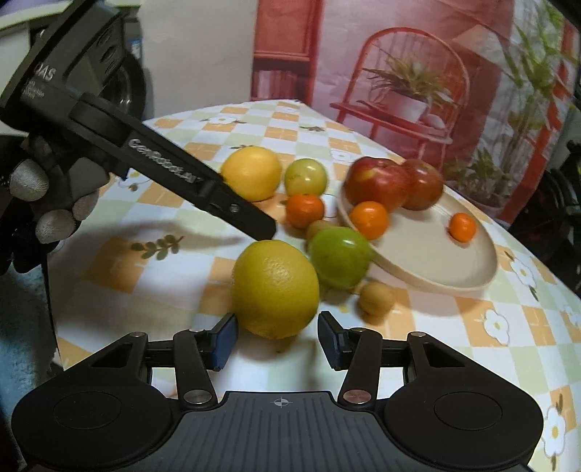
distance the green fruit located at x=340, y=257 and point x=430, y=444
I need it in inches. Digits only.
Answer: 6.0
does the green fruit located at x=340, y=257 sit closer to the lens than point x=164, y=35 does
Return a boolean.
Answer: True
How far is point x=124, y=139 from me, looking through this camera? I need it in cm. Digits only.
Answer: 9.3
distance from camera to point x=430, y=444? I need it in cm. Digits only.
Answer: 3.7
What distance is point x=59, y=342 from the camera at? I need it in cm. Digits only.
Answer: 14.1
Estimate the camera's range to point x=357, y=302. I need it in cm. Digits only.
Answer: 19.9
